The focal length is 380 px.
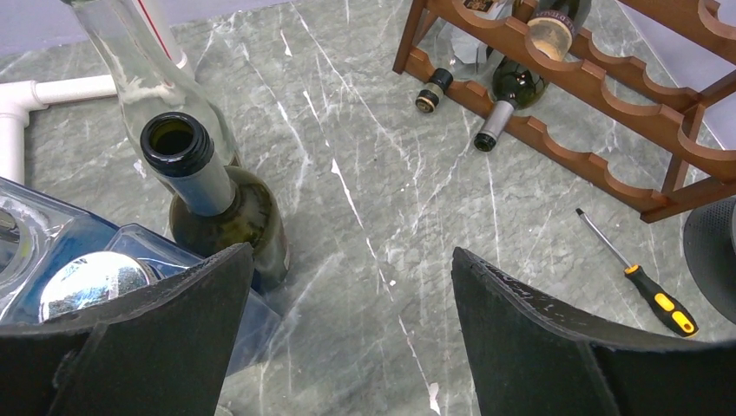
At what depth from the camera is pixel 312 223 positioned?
0.461 meters

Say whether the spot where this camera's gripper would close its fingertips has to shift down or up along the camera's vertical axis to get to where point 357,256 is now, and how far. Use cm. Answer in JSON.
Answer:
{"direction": "down", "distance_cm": 3.8}

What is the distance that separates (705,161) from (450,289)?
31.7cm

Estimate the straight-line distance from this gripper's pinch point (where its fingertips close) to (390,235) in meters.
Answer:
0.323

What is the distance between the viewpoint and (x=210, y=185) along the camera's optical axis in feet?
0.629

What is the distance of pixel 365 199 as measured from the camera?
481 mm

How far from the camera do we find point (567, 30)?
51.3 cm

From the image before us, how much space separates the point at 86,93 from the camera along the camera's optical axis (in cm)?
45.6

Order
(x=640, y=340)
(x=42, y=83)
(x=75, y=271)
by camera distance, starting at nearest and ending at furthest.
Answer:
(x=640, y=340)
(x=75, y=271)
(x=42, y=83)

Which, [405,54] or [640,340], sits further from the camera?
[405,54]

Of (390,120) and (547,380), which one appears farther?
(390,120)

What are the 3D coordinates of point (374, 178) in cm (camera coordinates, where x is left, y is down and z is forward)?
(-1.0, -4.2, 49.3)

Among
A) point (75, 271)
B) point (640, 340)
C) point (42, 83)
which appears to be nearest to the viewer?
point (640, 340)

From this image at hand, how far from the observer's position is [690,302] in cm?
49.7

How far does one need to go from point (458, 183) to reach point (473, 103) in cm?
12.1

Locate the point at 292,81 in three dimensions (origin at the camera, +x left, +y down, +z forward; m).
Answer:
(0.105, -0.180, 0.523)

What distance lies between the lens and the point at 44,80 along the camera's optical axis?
0.473 meters

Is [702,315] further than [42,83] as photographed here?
Yes

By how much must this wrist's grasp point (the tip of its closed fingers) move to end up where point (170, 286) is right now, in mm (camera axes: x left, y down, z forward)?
(45, 2, -52)

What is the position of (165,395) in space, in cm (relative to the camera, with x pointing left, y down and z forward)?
(4.6, 4.2, 8.5)

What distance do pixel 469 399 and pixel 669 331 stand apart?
0.937ft

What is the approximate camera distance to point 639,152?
568mm

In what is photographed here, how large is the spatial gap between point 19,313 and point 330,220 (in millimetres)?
332

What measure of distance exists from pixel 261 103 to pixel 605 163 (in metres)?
0.470

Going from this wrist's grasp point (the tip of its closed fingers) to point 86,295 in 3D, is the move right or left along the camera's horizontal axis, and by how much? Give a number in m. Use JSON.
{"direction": "left", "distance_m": 0.086}

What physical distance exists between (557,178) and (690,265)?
0.707 feet

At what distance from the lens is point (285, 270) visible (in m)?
0.407
